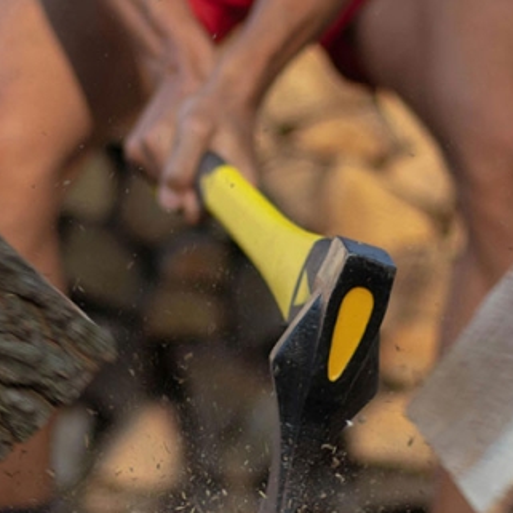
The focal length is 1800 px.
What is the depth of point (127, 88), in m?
1.938
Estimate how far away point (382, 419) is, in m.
2.083
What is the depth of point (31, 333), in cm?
138.1
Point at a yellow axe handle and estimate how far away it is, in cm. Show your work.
Location: (258, 230)
Opposite edges: (203, 159), (307, 294)
Apparent size = sqrt((307 - 203)^2 + (294 - 159)^2) = 170 px
Physical size: about 15.0 cm
Distance = focal length * physical size / apparent size = 1800 * 15.0 / 170 = 158.8 cm
